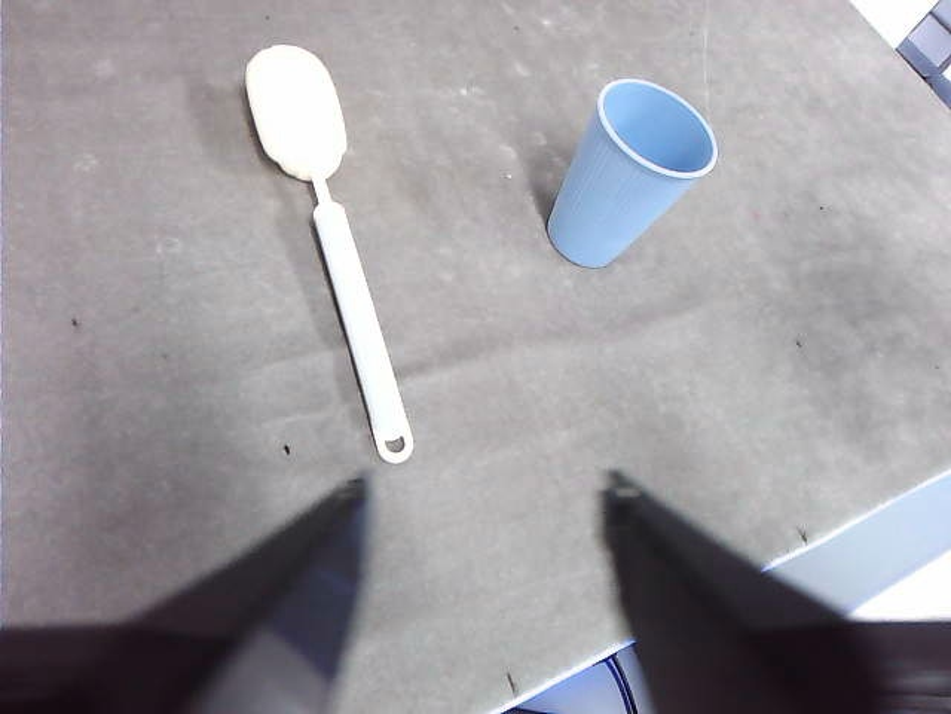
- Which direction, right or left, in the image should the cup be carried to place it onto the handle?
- left
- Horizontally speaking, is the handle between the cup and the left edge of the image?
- yes
